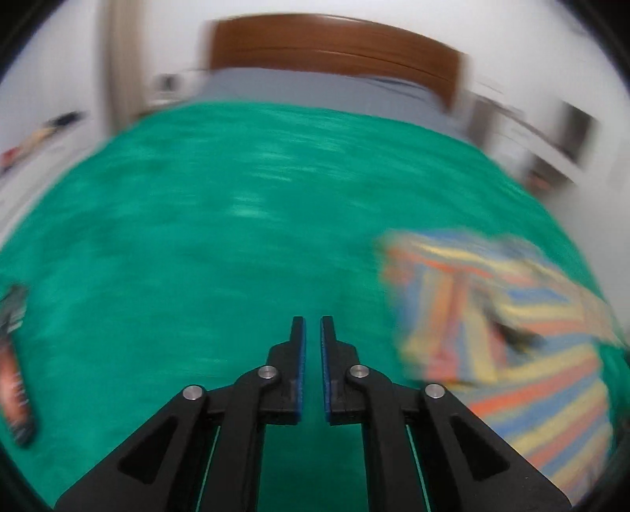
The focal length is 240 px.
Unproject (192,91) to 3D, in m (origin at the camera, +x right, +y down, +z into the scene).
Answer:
(-0.909, -1.284, 1.342)

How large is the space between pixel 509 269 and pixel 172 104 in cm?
206.9

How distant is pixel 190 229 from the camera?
25.4cm

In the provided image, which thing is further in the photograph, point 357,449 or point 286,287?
point 286,287

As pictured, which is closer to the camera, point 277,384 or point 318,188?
point 277,384

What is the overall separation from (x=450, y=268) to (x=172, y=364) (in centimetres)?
29.6

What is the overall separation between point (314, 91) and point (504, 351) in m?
1.228

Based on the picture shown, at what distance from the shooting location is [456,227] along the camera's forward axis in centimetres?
31.8

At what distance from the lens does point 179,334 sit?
17.0cm

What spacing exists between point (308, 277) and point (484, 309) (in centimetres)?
19.8

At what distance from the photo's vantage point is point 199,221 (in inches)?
10.38

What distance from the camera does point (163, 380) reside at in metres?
0.141

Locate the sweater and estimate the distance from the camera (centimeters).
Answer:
[512,334], 19.0 centimeters

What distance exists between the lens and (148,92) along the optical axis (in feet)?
3.948

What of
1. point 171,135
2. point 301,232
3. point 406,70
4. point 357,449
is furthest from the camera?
point 406,70

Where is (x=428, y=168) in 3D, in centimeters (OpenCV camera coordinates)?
(26.2, -20.6, 47.2)

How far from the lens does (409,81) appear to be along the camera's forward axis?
3.720ft

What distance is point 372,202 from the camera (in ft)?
1.087
